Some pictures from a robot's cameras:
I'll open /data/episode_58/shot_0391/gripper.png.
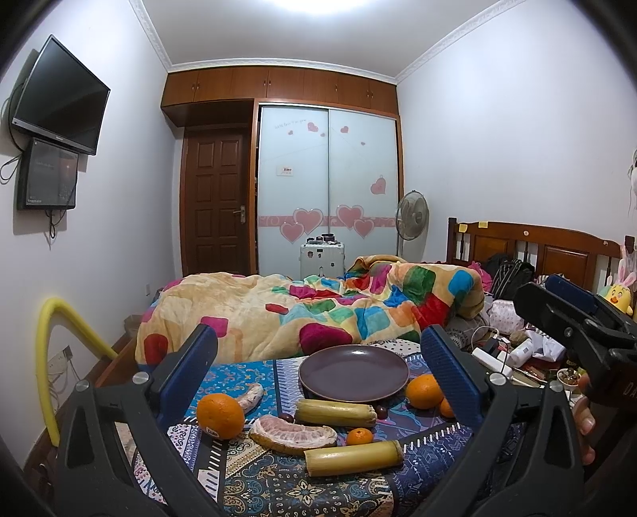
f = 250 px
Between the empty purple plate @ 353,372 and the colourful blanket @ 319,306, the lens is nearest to the empty purple plate.
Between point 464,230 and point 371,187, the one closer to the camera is point 464,230.
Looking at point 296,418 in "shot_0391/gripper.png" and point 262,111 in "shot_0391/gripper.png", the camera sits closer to point 296,418 in "shot_0391/gripper.png".
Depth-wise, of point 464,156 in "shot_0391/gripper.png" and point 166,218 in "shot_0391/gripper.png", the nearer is point 464,156 in "shot_0391/gripper.png".
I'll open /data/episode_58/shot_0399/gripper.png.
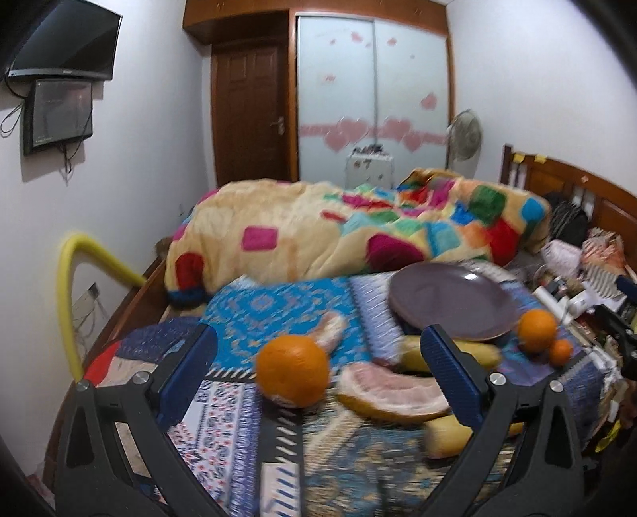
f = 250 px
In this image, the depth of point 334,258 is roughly 0.55 m.
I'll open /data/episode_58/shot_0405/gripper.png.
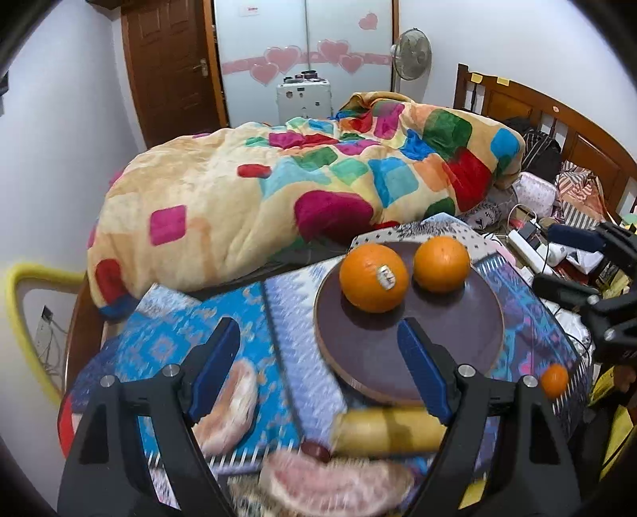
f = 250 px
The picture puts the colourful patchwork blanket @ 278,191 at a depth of 0.43 m.
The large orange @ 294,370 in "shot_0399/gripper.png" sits 0.17 m from the camera.
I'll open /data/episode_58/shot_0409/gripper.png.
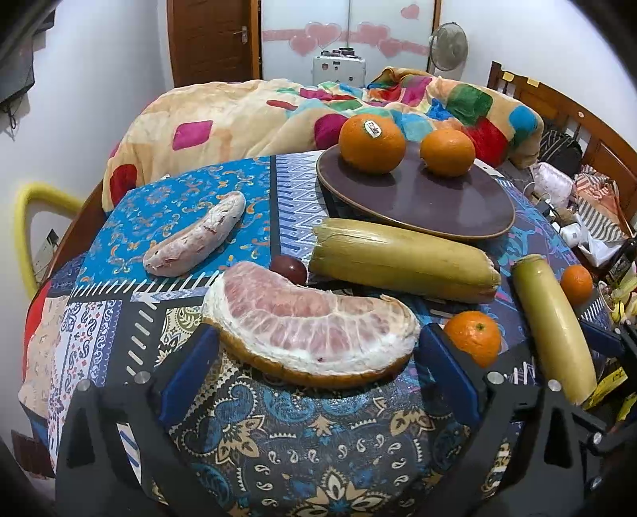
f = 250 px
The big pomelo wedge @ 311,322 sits 0.11 m from the camera.
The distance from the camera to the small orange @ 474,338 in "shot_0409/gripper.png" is 0.09 m.
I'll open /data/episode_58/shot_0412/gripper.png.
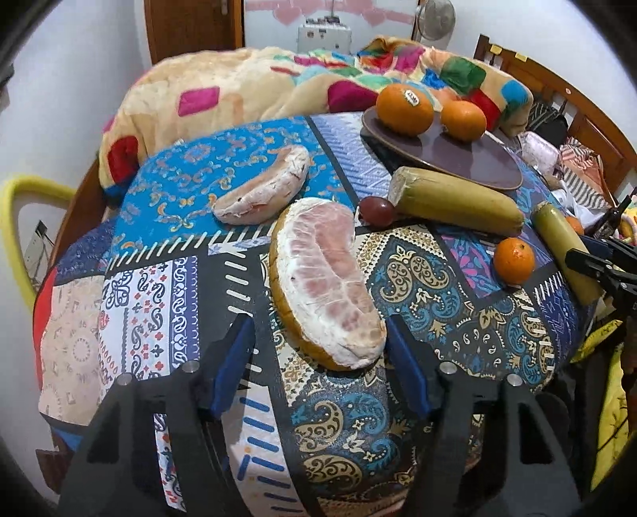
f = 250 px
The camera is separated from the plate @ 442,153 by 0.23 m.
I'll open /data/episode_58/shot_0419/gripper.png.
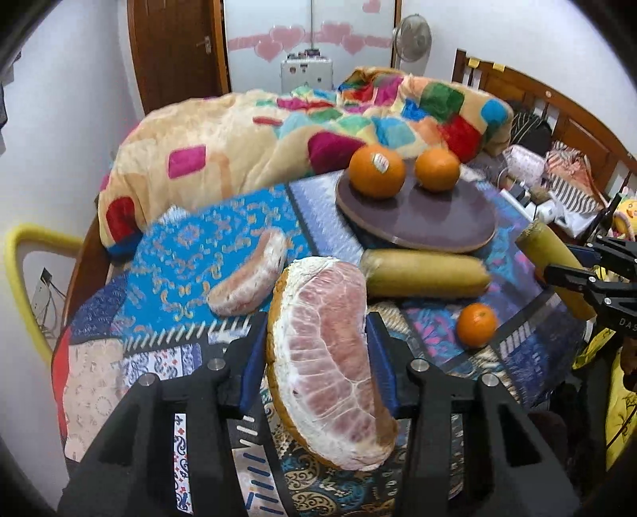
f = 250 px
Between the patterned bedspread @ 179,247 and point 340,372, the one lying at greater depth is the patterned bedspread @ 179,247.
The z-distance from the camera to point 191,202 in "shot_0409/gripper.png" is 0.21 m.
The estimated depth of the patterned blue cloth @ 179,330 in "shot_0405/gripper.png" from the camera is 0.24 m.
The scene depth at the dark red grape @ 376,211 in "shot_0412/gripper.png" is 0.16 m.
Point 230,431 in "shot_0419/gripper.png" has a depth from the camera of 0.12 m.
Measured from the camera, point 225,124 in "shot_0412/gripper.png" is 0.38 m away.
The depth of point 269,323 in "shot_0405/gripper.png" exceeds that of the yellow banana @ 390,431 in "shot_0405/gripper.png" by 0.11 m.
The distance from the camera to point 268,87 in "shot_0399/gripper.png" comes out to 2.14 m.
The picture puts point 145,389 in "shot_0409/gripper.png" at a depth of 0.06 m.
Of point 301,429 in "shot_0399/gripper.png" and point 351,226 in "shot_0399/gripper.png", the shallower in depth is point 301,429 in "shot_0399/gripper.png".
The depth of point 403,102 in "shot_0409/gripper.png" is 0.76 m.
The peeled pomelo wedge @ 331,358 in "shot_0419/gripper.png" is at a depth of 0.10 m.
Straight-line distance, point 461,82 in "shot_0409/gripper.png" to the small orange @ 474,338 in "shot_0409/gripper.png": 0.85 m.
